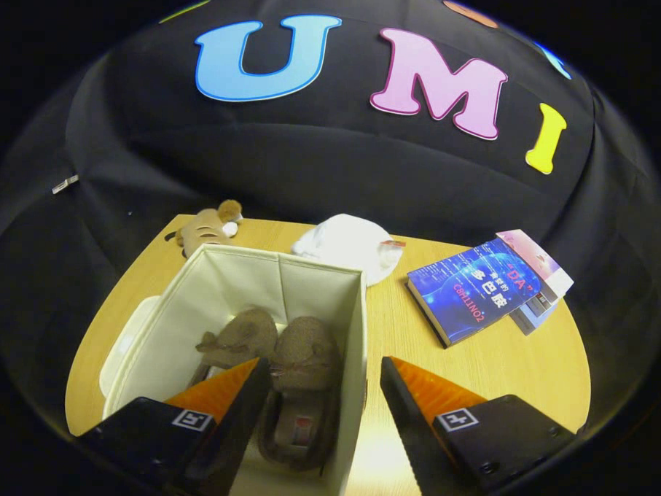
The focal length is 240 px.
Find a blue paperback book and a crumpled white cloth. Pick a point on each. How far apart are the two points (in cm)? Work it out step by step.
Blue paperback book: at (478, 287), depth ≈ 37.5 cm
Crumpled white cloth: at (350, 243), depth ≈ 34.8 cm
Difference across the image ≈ 25.2 cm
Depth difference = 37.5 − 34.8 = 2.7 cm
Total distance = √(difference across the image² + depth difference²) = √(25.2² + 2.7²) = 25.3 cm
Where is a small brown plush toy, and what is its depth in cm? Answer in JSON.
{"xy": [210, 227], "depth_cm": 45.0}
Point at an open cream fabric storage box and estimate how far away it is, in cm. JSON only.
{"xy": [310, 287], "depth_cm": 25.8}
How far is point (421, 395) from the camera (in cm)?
9.3
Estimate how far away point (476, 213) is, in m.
0.610
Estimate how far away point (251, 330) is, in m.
0.276
